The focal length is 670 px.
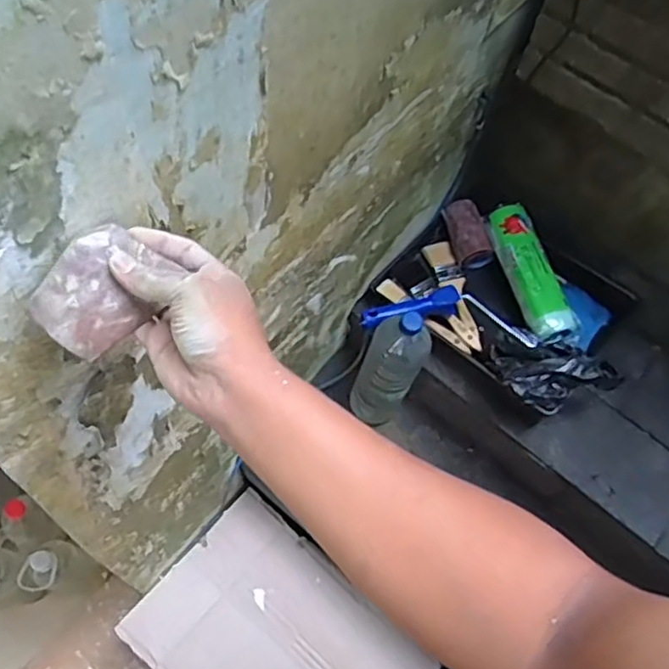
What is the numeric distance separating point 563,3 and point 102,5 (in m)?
0.623

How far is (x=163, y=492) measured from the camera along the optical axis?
2.992ft

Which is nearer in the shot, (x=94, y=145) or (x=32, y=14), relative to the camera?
(x=32, y=14)

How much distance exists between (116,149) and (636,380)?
0.967 meters

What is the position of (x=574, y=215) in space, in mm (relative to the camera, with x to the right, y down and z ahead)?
(374, -185, 1086)

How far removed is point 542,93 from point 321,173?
1.345 ft

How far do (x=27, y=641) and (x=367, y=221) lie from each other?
1069 mm

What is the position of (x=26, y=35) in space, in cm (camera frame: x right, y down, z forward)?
(-14.9, -14.3, 31.8)

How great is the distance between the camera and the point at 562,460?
1063 mm

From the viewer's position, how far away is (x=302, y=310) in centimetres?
91.7

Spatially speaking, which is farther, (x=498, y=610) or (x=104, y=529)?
(x=104, y=529)

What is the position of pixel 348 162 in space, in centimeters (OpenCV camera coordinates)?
(1.2, -18.4, 73.3)

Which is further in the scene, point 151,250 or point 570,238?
point 570,238

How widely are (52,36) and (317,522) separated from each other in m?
0.304

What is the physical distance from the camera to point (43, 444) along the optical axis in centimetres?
56.6

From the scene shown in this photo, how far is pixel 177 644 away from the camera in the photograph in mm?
1126

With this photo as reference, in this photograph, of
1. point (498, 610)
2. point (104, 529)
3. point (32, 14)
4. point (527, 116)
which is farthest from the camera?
point (527, 116)

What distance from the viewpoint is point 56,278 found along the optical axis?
423 millimetres

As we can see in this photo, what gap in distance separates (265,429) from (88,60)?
229 mm

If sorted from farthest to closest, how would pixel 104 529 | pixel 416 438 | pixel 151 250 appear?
pixel 416 438
pixel 104 529
pixel 151 250

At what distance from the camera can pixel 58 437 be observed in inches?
22.89

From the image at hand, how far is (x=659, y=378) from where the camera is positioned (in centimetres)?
114.1

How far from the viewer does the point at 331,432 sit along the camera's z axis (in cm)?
40.4
